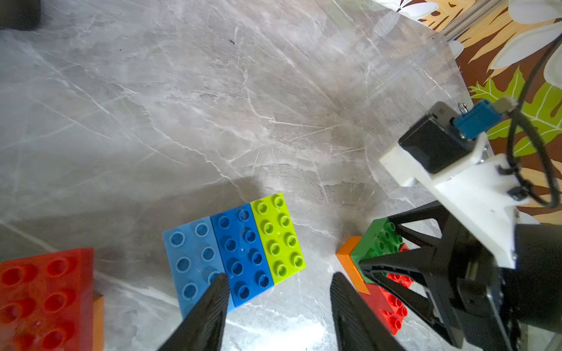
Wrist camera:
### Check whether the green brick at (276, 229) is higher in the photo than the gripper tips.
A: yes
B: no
A

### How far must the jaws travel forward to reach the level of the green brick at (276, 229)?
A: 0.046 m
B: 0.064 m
B

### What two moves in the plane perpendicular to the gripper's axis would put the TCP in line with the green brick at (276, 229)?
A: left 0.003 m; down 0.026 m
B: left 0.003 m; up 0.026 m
A

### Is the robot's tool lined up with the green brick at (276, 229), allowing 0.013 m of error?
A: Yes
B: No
B

